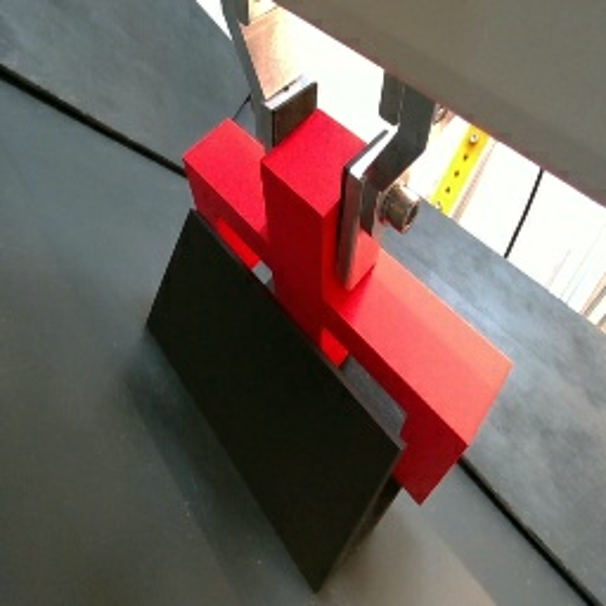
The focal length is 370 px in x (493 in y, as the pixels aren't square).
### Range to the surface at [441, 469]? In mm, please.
Looks like 139 millimeters.

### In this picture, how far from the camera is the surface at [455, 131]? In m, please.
About 1.002 meters from the camera.

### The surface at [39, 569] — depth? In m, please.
About 0.082 meters from the camera.

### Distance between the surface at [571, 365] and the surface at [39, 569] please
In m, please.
Estimated: 0.422 meters.

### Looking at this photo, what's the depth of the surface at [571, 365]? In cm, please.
It's roughly 35.3 centimeters from the lens.

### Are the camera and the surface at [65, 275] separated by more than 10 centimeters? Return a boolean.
true

